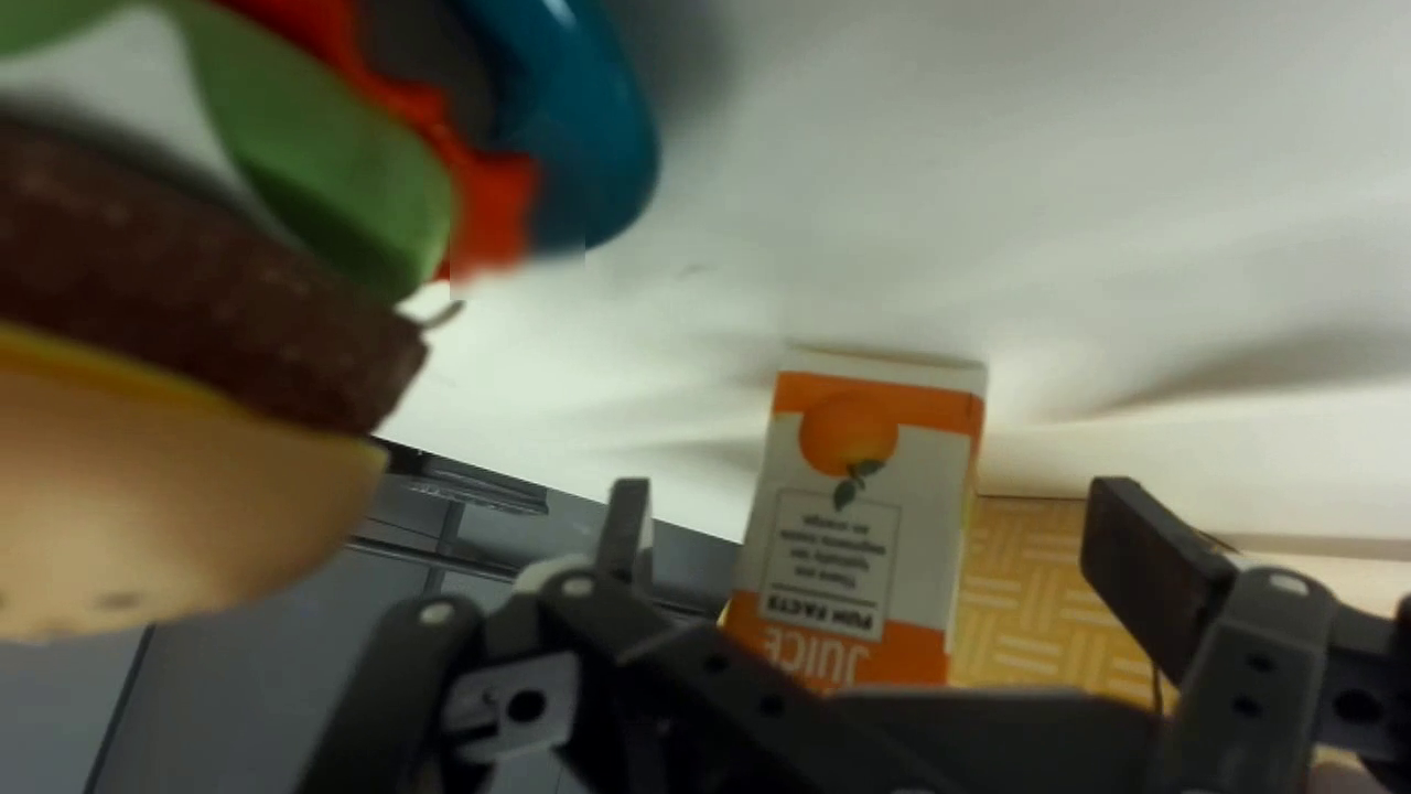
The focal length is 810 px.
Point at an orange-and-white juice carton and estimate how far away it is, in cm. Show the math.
Position in the image: (848, 517)
Edges: (752, 505), (962, 534)
Apparent span = √((962 − 752)² + (534 − 505)²) = 212 px
Actual span ≈ 3.8 cm
Distance from the camera = focal length × actual span ÷ apparent span = 810 × 3.8 ÷ 212 = 14.5 cm
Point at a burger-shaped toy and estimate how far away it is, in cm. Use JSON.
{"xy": [211, 254], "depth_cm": 5.8}
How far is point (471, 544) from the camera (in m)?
2.477
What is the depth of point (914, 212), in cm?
10.1
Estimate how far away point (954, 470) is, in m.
0.143
